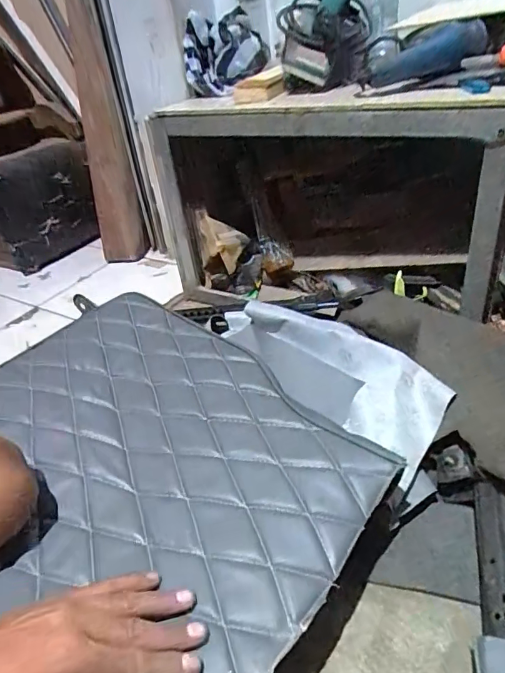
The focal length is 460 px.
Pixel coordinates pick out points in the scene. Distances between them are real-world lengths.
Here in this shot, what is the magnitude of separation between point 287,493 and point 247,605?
0.103m

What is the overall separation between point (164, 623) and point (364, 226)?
0.814 m

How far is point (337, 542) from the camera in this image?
0.411 m

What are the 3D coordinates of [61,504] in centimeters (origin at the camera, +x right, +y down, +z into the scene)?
(-19.3, 16.9, 47.1)

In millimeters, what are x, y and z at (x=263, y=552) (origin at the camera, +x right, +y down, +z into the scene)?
(10, 189, 409)

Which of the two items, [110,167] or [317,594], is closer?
[317,594]

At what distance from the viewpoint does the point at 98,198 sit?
3.973ft

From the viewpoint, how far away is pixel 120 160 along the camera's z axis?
1.123 meters

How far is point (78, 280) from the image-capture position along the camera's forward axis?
116.3 centimetres

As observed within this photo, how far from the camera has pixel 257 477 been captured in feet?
1.526

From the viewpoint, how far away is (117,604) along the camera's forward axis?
35.9 centimetres

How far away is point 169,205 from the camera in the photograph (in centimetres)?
106.4

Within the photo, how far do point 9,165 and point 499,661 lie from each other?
124.0 cm

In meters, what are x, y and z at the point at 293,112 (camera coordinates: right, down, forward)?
(0.062, -0.341, 0.692)

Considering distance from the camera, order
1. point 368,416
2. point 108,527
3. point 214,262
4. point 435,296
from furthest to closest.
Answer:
point 214,262 → point 435,296 → point 368,416 → point 108,527

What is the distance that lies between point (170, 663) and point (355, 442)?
0.844ft

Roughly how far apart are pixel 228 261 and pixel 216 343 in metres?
0.365

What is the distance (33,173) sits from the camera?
110.7 cm

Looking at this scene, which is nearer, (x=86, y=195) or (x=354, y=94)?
(x=354, y=94)

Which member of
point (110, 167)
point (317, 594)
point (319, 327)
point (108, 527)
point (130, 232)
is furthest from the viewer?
point (130, 232)

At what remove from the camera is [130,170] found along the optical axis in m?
1.129

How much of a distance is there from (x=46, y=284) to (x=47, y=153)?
324 millimetres
